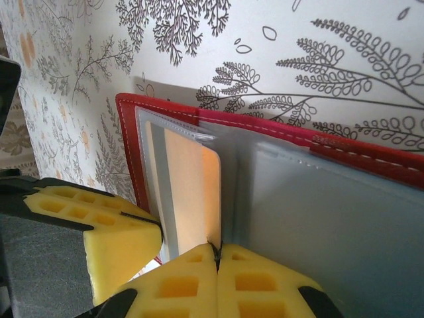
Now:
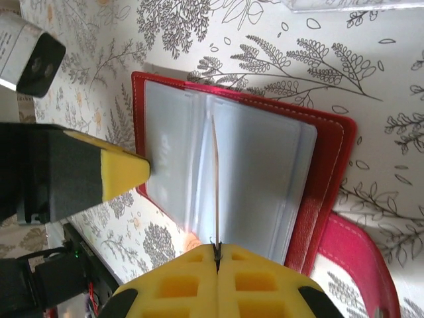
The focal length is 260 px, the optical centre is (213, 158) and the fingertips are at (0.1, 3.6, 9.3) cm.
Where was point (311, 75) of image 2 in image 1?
out of view
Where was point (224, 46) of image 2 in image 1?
[264, 42]
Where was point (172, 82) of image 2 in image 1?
[177, 110]
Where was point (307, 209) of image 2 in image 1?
out of view
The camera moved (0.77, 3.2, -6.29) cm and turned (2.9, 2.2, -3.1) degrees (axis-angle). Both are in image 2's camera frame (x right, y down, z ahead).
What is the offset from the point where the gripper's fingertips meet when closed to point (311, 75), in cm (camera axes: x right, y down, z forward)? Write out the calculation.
In image 1: out of view, so can't triangulate
Estimated depth ≈ 10.9 cm
Right of the camera = (x - centre x) × depth / focal length = (311 - 213) × 10.9 / 260 = 4.1 cm
Down from the camera = (y - centre y) × depth / focal length = (75 - 158) × 10.9 / 260 = -3.5 cm
From the fingertips = (right, down, depth) - fingertips = (4.1, -3.5, 10.9) - (0.1, 3.6, 9.3) = (4.0, -7.1, 1.6) cm
Between the fingers? no
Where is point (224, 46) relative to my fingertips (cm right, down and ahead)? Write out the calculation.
In image 1: (264, 42)
Lens distortion: small
With the camera's turn undone = (264, 42) rotated by (-2.9, -2.2, 3.1) degrees = (258, 61)
Shift in x = 258 - 224 = 34 px
Pixels from centre = 258 - 213 = 45 px
Depth = (focal length × move right - pixels from centre × move ahead) / shift = (260 × 0.77 - 45 × (-6.29)) / 34 = (200.2 - (-283.05)) / 34 = 483.25 / 34 = 14.2 cm
Right of the camera = (x - centre x) × depth / focal length = (224 - 213) × 14.2 / 260 = 0.6 cm
Down from the camera = (y - centre y) × depth / focal length = (46 - 158) × 14.2 / 260 = -6.1 cm
From the fingertips = (right, down, depth) - fingertips = (0.6, -6.1, 14.2) - (0.1, 3.6, 9.3) = (0.5, -9.7, 4.9) cm
Between the fingers? no
